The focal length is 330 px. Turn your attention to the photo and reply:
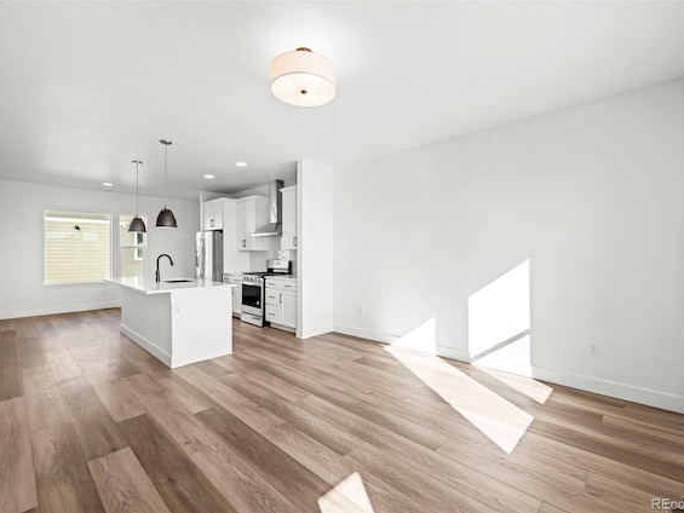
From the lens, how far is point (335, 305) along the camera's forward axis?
5.37 meters

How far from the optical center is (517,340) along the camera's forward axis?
341cm

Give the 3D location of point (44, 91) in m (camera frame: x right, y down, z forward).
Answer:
(-2.54, -1.41, 2.79)

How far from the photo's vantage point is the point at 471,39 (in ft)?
7.02

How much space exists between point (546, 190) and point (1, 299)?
888cm

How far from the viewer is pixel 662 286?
267 cm

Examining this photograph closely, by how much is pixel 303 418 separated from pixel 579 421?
2.10 m

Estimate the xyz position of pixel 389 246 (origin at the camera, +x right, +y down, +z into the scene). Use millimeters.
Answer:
(667, -146, 4596)

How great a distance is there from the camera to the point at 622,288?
2836 mm

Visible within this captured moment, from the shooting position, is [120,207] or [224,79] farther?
[120,207]

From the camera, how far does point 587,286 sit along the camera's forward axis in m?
3.01

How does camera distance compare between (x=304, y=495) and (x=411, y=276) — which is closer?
(x=304, y=495)

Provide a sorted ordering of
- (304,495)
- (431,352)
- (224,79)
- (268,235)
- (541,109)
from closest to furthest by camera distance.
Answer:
(304,495)
(224,79)
(541,109)
(431,352)
(268,235)

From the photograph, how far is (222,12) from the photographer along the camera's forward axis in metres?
1.89

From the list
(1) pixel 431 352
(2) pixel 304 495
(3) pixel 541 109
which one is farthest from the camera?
(1) pixel 431 352

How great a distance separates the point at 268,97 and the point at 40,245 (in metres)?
6.43

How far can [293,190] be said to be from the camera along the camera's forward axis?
554 cm

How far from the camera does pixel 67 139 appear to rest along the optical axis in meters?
3.99

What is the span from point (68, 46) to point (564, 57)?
11.3 ft

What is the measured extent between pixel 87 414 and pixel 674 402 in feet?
15.3

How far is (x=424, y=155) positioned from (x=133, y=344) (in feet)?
15.5

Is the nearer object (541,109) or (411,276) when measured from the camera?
(541,109)

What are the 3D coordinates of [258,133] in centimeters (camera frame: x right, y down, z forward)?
(-98, -144, 383)
